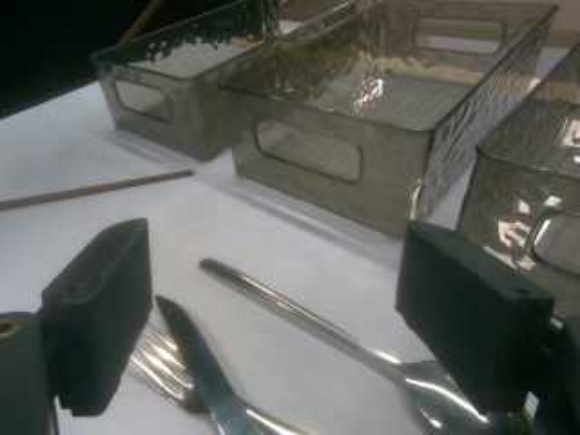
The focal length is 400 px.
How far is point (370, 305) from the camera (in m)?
0.215
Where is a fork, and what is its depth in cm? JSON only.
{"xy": [154, 357], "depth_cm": 20.5}
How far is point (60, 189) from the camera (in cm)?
35.0
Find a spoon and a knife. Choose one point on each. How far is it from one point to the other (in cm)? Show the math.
Spoon: at (421, 377), depth ≈ 18.0 cm
Knife: at (222, 399), depth ≈ 17.3 cm
Gap in the image plane ≈ 9.2 cm
Depth gap = 18.0 - 17.3 = 0.7 cm
Distance = √(gap in the image plane² + depth gap²) = √(9.2² + 0.7²) = 9.2 cm
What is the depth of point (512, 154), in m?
0.227
